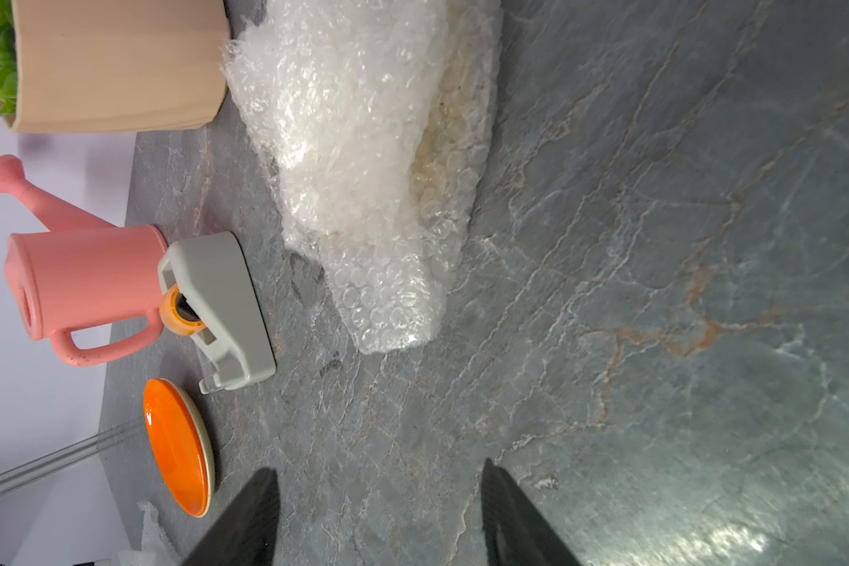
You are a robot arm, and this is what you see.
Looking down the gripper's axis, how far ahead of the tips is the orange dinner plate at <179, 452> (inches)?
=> 9.7 in
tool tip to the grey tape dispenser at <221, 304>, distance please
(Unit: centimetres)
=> 22.1 cm
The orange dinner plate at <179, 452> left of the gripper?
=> yep
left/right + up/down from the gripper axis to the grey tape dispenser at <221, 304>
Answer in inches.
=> left: 4.5 in / down: 2.1 in
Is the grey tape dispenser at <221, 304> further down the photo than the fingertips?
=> nope
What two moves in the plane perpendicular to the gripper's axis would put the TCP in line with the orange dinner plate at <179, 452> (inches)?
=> left: 9.0 in / down: 10.9 in
